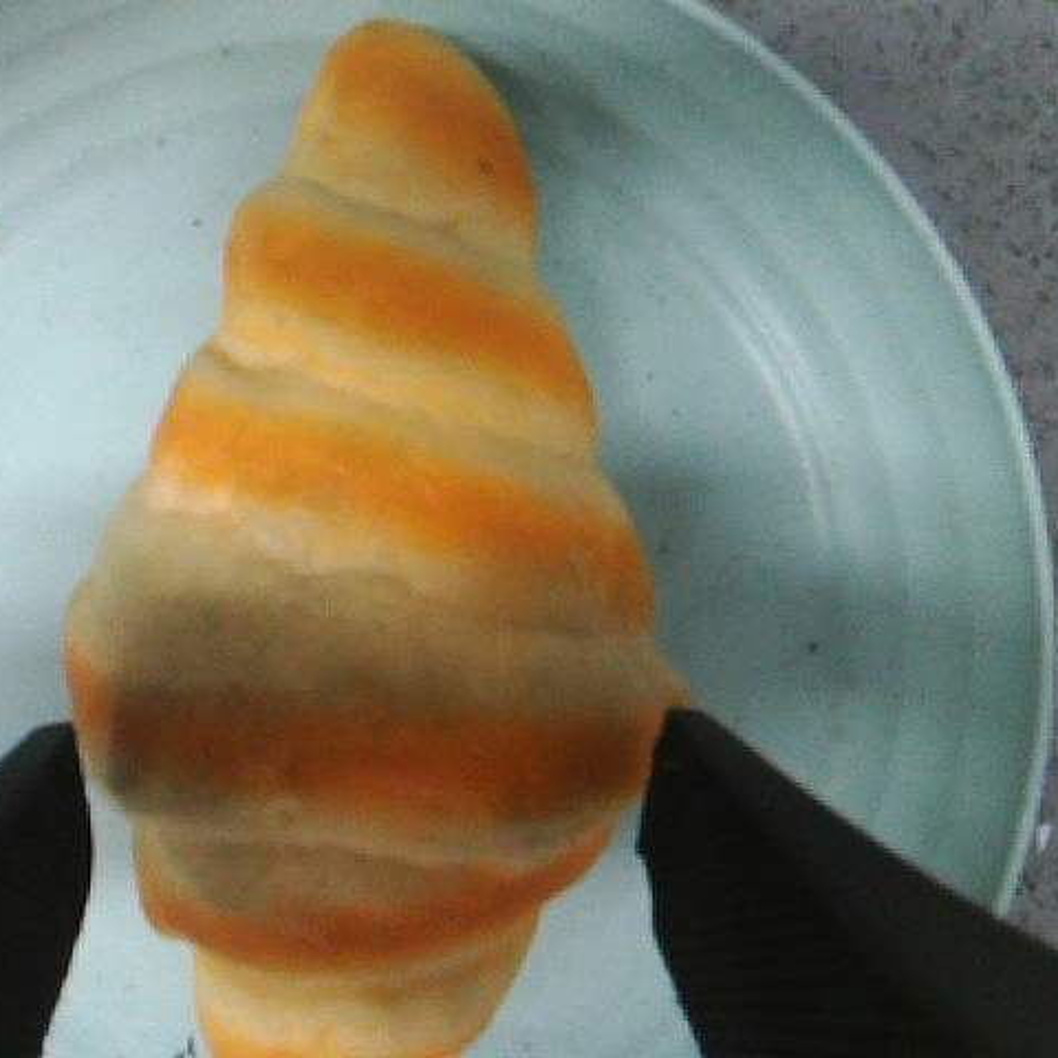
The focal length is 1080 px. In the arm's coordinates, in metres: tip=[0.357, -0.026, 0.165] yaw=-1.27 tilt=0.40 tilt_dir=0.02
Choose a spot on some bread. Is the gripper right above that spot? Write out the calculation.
Bread: at (375, 684)
Spot straight below the gripper: (384, 793)
Offset right in the picture ≈ 0.000 m
Offset up in the picture ≈ 0.013 m
Picture right, in the arm's axes = (cos(yaw), sin(yaw)) = (cos(-1.27), sin(-1.27)) = (0.296, -0.955)
Picture up, in the arm's axes = (-sin(yaw), cos(yaw)) = (0.955, 0.296)
Move = offset right × picture right + offset up × picture up = 0.000 × (0.296, -0.955) + 0.013 × (0.955, 0.296) = (0.012, 0.004) m
Target = tip + move = (0.357, -0.026) + (0.012, 0.004) = (0.369, -0.022) m
Distance to move = √(0.012² + 0.004²) = 0.013 m
Lined up (within 0.02 m)? 0.013 < 0.02, so yes
